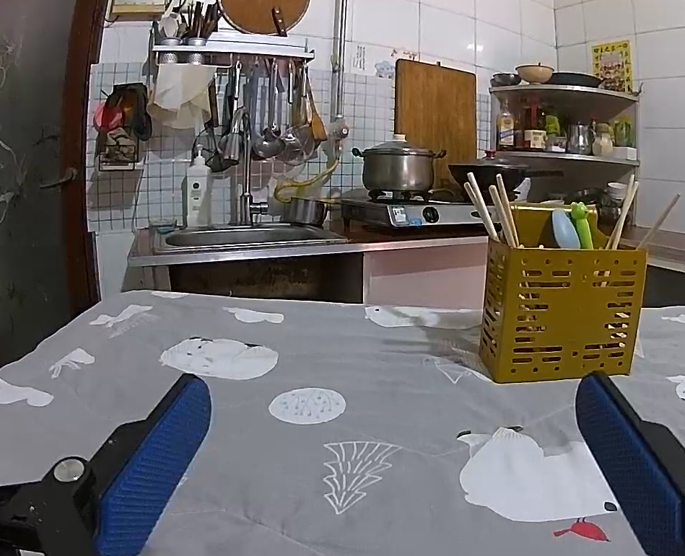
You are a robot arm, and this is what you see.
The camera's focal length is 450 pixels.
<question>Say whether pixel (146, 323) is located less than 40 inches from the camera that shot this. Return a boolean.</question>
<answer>true</answer>
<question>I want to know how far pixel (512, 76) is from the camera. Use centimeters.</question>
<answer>I'd say 187.2 centimeters.</answer>
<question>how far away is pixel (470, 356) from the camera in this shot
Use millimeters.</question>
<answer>456 millimeters, roughly.</answer>
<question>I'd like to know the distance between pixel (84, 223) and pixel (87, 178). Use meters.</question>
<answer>Estimated: 0.163 meters.</answer>
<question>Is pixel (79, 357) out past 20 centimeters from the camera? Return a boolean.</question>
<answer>true</answer>
